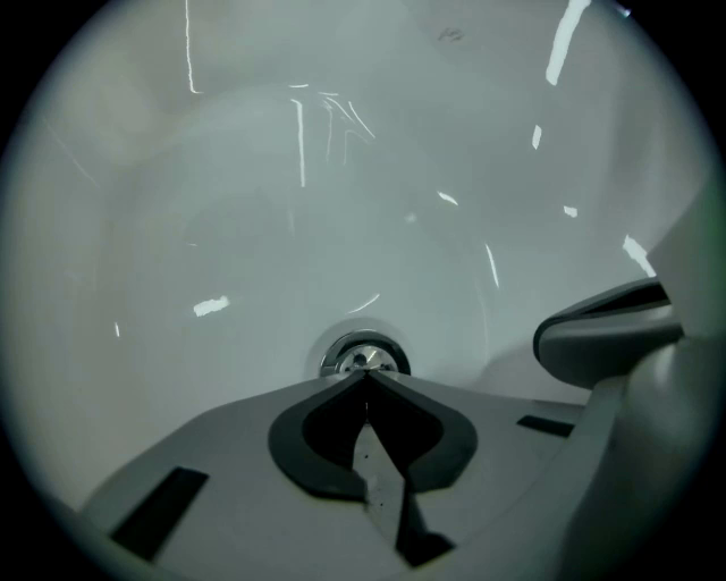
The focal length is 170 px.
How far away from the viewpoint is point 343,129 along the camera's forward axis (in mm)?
214

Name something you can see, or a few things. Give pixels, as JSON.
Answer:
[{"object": "stopper", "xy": [363, 355]}]
